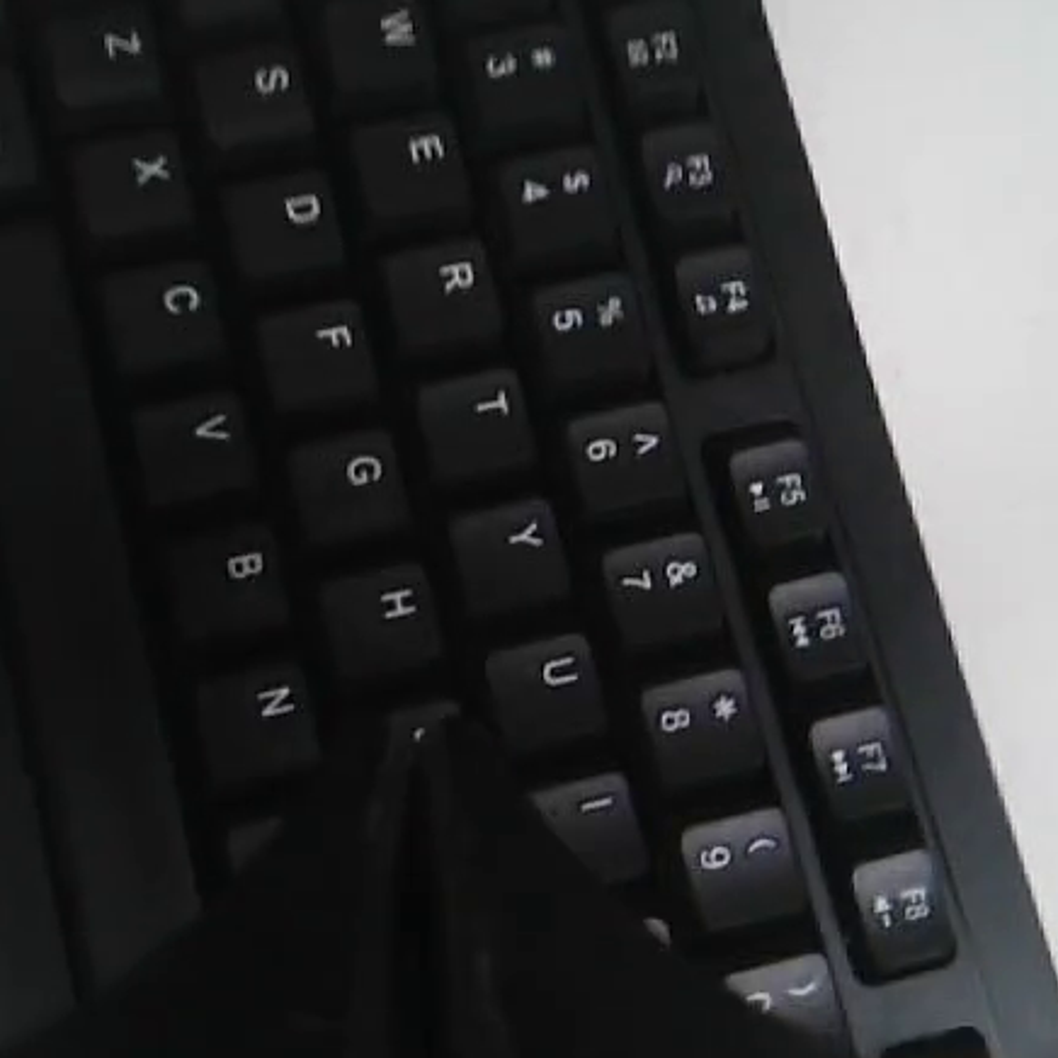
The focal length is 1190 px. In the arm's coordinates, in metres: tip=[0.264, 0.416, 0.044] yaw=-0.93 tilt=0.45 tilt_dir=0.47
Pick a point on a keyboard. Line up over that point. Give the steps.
Keyboard: at (306, 370)
Spot straight below the gripper: (381, 815)
Offset right in the picture: about -0.012 m
Offset up in the picture: about 0.060 m
Picture right, in the arm's axes = (cos(yaw), sin(yaw)) = (cos(-0.93), sin(-0.93)) = (0.598, -0.802)
Picture up, in the arm's axes = (-sin(yaw), cos(yaw)) = (0.802, 0.598)
Move = offset right * picture right + offset up * picture up = -0.012 * (0.598, -0.802) + 0.060 * (0.802, 0.598) = (0.041, 0.046) m
Goal = tip + move = (0.264, 0.416) + (0.041, 0.046) = (0.305, 0.462) m
Distance to move = sqrt(0.041^2 + 0.046^2) = 0.062 m
Lined up to begin with (within 0.02 m)? 0.062 >= 0.02, so no
